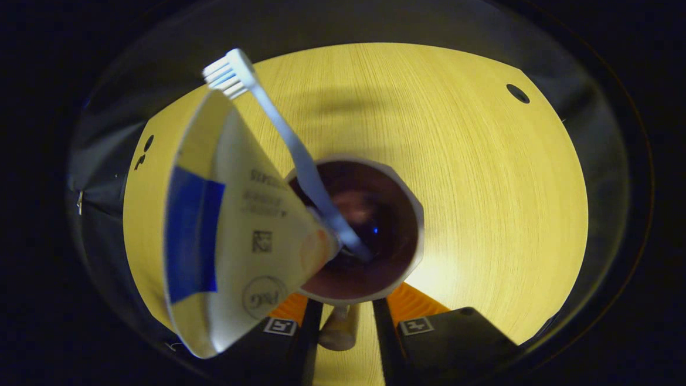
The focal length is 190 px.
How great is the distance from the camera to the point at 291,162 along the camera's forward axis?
0.20 m

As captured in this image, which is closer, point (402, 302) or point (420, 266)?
point (402, 302)

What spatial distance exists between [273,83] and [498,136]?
33.2cm

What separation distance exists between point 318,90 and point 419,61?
17.4 centimetres

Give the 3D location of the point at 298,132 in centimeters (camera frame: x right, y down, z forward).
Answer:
(-5.2, -8.1, 20.5)

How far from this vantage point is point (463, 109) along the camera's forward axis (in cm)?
18.4

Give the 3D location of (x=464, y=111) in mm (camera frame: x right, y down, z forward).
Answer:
(157, -119, 184)

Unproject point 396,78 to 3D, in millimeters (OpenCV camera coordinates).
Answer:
(73, -177, 204)

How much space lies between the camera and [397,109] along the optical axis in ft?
0.64

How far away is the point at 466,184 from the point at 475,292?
142mm

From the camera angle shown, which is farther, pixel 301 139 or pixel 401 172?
pixel 301 139

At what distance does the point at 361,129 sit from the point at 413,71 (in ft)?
0.48

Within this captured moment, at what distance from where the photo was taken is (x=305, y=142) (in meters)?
0.20

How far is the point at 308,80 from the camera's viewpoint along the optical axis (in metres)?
0.22

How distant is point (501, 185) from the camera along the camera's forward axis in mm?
161

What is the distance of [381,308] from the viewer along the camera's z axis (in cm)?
8.1

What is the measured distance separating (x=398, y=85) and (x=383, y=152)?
0.12 meters

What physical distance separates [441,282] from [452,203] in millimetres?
94

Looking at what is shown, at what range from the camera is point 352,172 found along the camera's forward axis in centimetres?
9.7

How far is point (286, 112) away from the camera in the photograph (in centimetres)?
21.1

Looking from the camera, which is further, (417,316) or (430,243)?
(430,243)

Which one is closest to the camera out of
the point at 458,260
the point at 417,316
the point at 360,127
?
the point at 417,316

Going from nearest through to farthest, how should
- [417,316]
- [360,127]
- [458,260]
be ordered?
[417,316]
[458,260]
[360,127]
